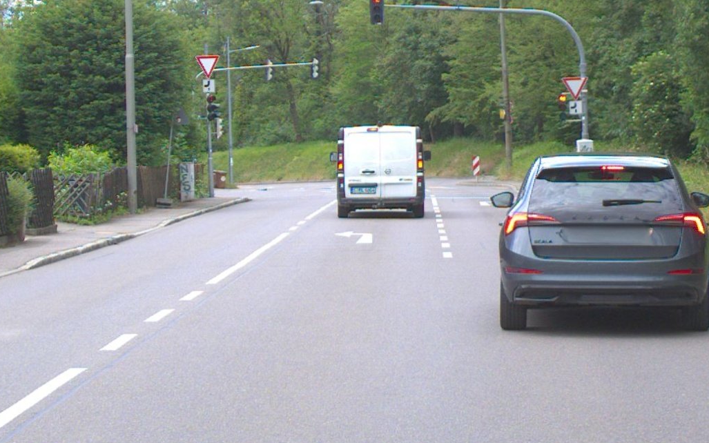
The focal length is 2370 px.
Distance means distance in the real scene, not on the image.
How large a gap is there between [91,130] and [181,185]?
4049 millimetres

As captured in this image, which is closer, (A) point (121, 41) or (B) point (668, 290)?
(B) point (668, 290)

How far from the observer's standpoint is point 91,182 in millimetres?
49737

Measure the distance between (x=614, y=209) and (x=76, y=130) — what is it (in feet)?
138

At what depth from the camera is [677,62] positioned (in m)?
78.8

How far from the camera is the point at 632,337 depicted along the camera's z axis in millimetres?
19929

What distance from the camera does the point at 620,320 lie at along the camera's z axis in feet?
61.2

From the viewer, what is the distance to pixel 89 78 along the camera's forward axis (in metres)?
59.7

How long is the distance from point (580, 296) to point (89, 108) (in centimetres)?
4214

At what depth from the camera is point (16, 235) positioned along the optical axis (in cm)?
3819

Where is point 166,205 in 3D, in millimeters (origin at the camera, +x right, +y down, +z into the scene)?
(-4662, -405, 58439)

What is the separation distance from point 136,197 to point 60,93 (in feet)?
28.0

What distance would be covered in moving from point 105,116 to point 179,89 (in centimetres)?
207

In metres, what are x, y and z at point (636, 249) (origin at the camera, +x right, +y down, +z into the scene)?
(2.18, 0.22, 18.35)

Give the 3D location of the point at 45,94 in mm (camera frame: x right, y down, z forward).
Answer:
(-7877, -3204, 60161)

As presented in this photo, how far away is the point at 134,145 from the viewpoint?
59.3 metres

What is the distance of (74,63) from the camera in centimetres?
5955

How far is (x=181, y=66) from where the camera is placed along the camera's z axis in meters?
60.5

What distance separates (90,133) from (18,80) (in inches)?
155
